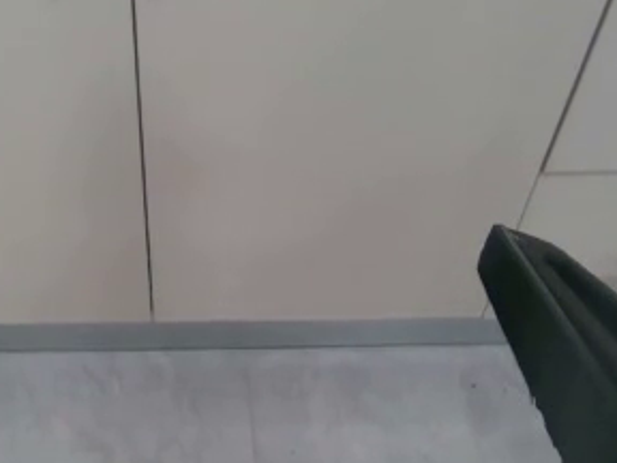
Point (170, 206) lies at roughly 76.8 cm from the camera.
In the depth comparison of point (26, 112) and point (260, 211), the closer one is point (26, 112).
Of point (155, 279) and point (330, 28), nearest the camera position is point (330, 28).
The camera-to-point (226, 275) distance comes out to 85.1 cm.
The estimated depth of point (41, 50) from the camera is 62.5 cm.
